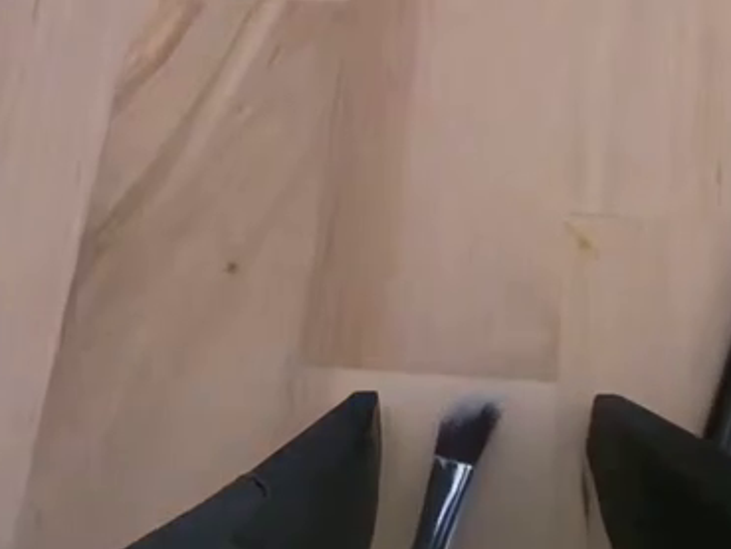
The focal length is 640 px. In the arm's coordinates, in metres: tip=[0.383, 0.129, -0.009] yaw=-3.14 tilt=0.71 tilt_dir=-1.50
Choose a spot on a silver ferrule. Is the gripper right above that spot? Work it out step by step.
Silver ferrule: at (426, 540)
Spot straight below the gripper: (498, 463)
Error right in the image: about -0.012 m
Error up in the image: about -0.013 m
Image right, in the arm's axes = (cos(yaw), sin(yaw)) = (cos(-3.14), sin(-3.14)) = (-1.000, -0.002)
Image up, in the arm's axes = (-sin(yaw), cos(yaw)) = (0.002, -1.000)
Move = error right * image right + error up * image up = -0.012 * (-1.000, -0.002) + (-0.013) * (0.002, -1.000) = (0.012, 0.013) m
Goal = tip + move = (0.383, 0.129) + (0.012, 0.013) = (0.395, 0.142) m
Length of the move = sqrt(0.012^2 + 0.013^2) = 0.018 m
Lined up (within 0.02 m)? 0.018 < 0.02, so yes
